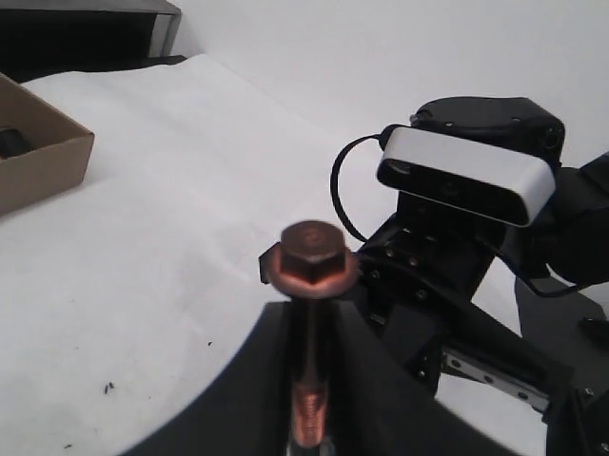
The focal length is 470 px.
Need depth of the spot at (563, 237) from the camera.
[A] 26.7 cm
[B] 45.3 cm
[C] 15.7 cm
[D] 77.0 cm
A
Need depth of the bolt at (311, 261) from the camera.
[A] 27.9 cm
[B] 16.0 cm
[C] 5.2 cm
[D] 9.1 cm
D
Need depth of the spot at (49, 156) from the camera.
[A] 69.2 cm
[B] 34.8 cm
B
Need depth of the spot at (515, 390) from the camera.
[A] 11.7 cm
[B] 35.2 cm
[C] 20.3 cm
C
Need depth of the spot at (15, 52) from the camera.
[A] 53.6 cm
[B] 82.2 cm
A
